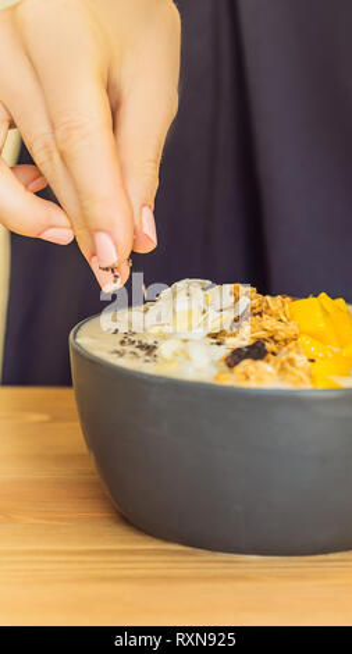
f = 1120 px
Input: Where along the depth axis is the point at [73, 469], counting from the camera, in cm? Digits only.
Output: 39.1
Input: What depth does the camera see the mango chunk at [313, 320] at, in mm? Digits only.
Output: 362
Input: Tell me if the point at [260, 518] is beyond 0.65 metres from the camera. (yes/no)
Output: no
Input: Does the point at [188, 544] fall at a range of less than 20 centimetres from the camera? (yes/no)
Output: no
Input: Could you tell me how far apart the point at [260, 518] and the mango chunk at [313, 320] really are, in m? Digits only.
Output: 0.071
